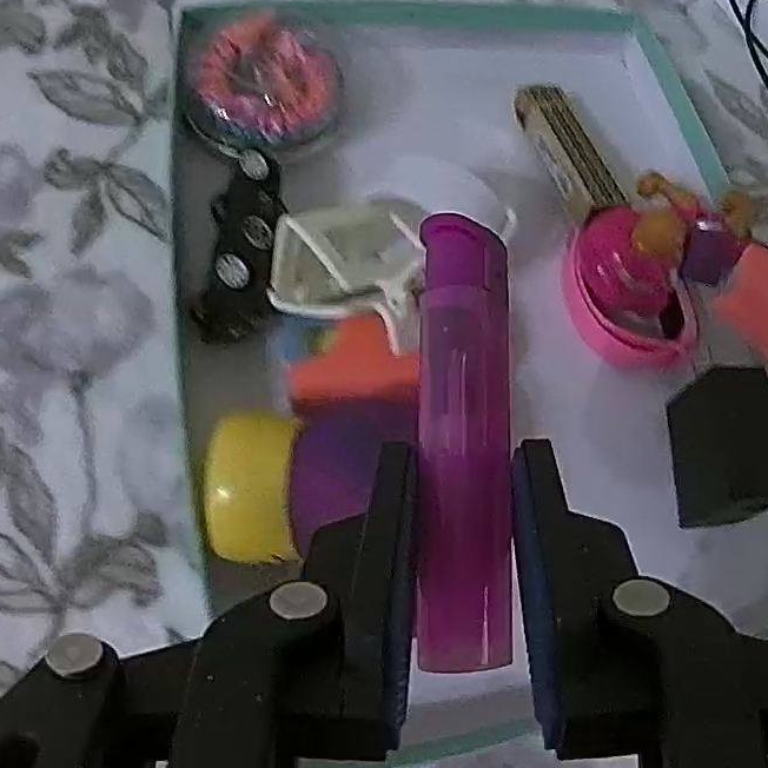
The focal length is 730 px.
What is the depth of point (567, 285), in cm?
28.7
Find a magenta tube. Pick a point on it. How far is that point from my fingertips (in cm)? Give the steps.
Where the fingertips would meet: pixel (454, 465), depth ≈ 13.1 cm
Magenta tube: pixel (462, 629), depth ≈ 11.3 cm
Ahead = object depth − fingertip depth = 11.3 − 13.1 = -1.8 cm
Right of the fingertips ≈ 0.1 cm
Down from the fingertips ≈ 2.5 cm
Total distance = √(ahead² + right² + down²) = √((-1.8)² + 0.1² + 2.5²) = 3.1 cm
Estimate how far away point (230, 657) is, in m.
0.068
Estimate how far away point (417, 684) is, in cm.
20.8
